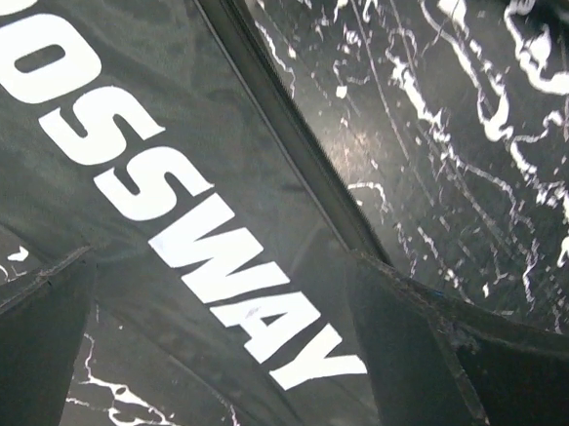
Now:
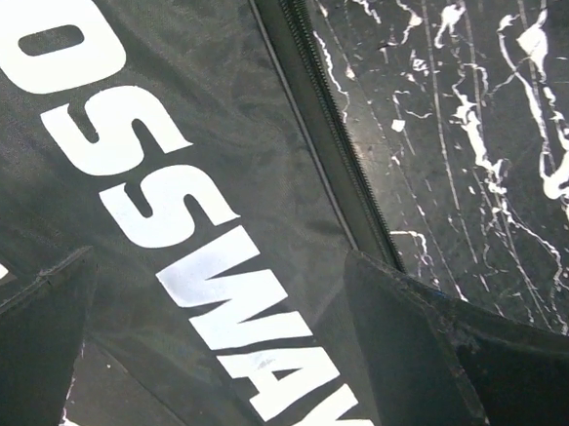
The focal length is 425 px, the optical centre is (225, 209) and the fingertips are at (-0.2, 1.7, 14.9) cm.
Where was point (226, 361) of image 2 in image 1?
[219, 311]
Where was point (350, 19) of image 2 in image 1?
[285, 7]
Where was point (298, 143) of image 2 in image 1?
[255, 118]
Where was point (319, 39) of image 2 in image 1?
[260, 27]
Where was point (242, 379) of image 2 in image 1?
[235, 327]
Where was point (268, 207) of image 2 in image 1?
[237, 174]
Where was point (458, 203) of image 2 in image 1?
[407, 154]
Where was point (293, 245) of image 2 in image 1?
[262, 205]
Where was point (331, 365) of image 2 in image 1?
[312, 307]
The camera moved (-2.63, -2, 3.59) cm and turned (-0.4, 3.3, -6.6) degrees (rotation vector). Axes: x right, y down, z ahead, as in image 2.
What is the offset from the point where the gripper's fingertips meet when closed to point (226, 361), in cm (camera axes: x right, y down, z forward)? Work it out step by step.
In image 1: (219, 311)
Lens distortion: small
Corrected for the turn = (219, 311) rotated by (0.4, -3.3, 6.6) degrees = (183, 305)
Parallax in y = 305 - 361 = -56 px
Pixels from centre = 305 - 209 = 96 px
Depth = (focal length · move down - pixels from centre · move ahead) / parallax = (425 · (-2) - 96 · 3.59) / (-56) = (-850 - 344.64) / (-56) = -1194.64 / (-56) = 21.3 cm
Right of the camera = (x - centre x) · depth / focal length = (226 - 225) · 21.3 / 425 = 0.1 cm
Down from the camera = (y - centre y) · depth / focal length = (361 - 209) · 21.3 / 425 = 7.6 cm
Offset = (right, down, depth) - fingertips = (0.1, 7.6, 21.3) - (-0.2, 1.7, 14.9) = (0.3, 5.9, 6.4) cm
Between the fingers? no
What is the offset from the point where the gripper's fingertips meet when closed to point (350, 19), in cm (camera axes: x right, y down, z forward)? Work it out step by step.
In image 1: (285, 7)
Lens distortion: small
Corrected for the turn = (285, 7) rotated by (0.4, -3.3, 6.6) degrees = (283, 12)
Parallax in x = 283 - 350 = -67 px
Pixels from centre = 283 - 225 = 58 px
Depth = (focal length · move right - pixels from centre · move ahead) / parallax = (425 · (-2.63) - 58 · 3.59) / (-67) = (-1117.75 - 208.22) / (-67) = -1325.97 / (-67) = 19.8 cm
Right of the camera = (x - centre x) · depth / focal length = (350 - 225) · 19.8 / 425 = 5.8 cm
Down from the camera = (y - centre y) · depth / focal length = (19 - 209) · 19.8 / 425 = -8.9 cm
Offset = (right, down, depth) - fingertips = (5.8, -8.9, 19.8) - (-0.2, 1.7, 14.9) = (6.0, -10.6, 4.9) cm
Between the fingers? no
